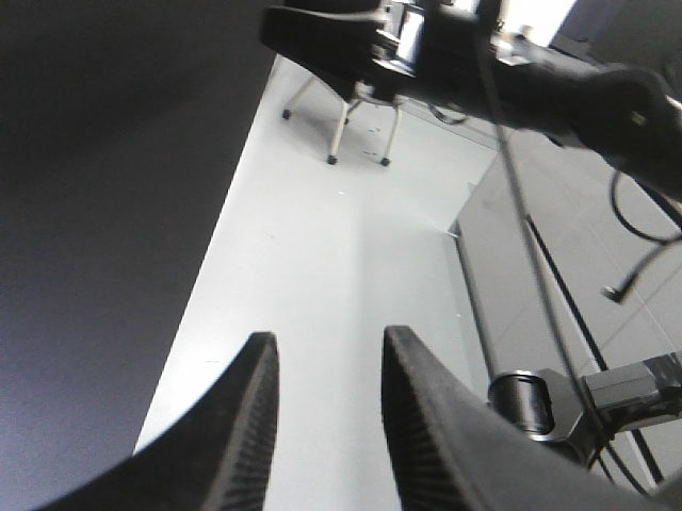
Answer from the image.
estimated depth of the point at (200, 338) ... 1.48 m.
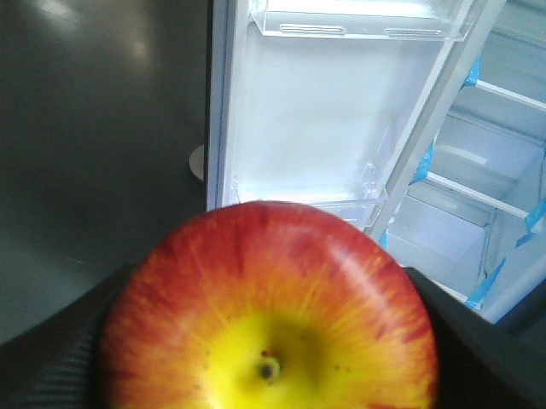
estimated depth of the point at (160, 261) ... 0.09 m.
